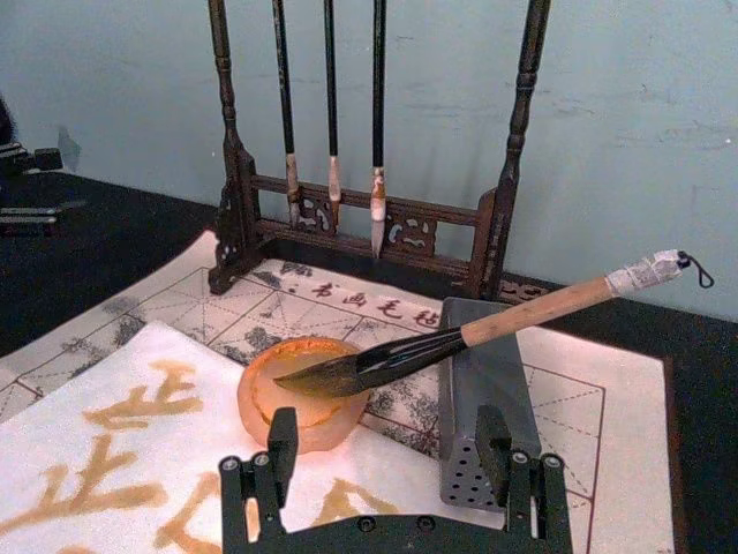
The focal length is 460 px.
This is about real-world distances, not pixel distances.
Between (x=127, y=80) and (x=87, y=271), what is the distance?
297mm

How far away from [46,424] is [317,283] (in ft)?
0.819

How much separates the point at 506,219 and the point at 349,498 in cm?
22.0

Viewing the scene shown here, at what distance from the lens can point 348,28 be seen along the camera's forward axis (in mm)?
449

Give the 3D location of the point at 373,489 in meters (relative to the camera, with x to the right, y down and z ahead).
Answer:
(0.004, 0.125, 0.266)

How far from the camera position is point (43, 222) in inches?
13.61

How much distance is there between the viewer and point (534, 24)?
10.96 inches

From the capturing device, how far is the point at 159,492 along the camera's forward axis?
26.5 cm

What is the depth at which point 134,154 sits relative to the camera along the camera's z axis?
0.692m

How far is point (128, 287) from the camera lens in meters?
0.466

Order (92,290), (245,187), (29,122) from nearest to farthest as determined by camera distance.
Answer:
(245,187) → (92,290) → (29,122)

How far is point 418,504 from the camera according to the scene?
0.257 metres

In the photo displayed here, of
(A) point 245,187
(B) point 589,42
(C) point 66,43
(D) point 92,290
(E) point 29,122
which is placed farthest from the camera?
(E) point 29,122

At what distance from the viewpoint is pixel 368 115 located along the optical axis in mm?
484

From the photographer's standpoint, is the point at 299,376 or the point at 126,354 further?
the point at 126,354

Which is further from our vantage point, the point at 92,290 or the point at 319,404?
the point at 92,290

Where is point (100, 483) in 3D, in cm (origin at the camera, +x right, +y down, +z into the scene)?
(-16.0, 12.4, 27.1)

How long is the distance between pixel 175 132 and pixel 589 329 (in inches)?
22.57

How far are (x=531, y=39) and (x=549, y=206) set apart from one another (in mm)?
191

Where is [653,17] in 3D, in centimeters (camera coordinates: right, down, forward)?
(21.6, -19.5, 33.8)

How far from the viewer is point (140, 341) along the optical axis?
384 mm

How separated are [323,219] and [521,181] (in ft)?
0.645

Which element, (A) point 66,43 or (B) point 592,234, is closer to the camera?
(B) point 592,234
